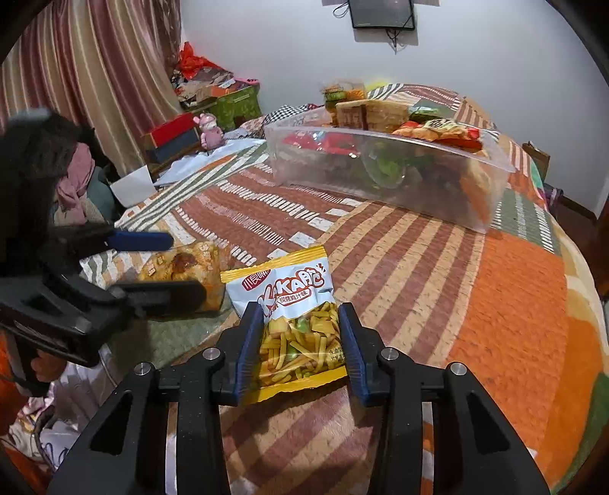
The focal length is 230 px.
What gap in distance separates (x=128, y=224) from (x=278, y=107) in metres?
1.78

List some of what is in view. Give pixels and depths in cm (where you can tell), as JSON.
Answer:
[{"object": "bed", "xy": [406, 260], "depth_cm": 15.6}, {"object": "clear pack", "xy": [190, 266]}, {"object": "pink toy", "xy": [211, 131], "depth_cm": 99.6}]

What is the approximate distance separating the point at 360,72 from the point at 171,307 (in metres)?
1.72

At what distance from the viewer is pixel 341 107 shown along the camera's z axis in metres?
0.23

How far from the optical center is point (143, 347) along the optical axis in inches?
5.40

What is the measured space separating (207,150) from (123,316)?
117.1cm

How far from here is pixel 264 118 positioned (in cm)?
109.7

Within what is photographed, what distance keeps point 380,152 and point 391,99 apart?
0.49 meters

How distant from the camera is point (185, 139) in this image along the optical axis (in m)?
1.04

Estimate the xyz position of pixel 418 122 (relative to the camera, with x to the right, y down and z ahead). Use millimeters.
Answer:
(128, -138, 197)

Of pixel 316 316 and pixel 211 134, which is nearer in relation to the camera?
pixel 316 316

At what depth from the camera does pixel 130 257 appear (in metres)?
0.22

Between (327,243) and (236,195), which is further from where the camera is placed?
(236,195)

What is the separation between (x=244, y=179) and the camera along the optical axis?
0.31 meters

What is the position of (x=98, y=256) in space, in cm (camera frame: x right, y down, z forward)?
(-28.0, 0.5, 24.3)

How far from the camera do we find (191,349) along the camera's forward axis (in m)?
0.13

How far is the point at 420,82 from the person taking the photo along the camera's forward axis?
41.83 inches

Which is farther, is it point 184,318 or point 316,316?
point 184,318
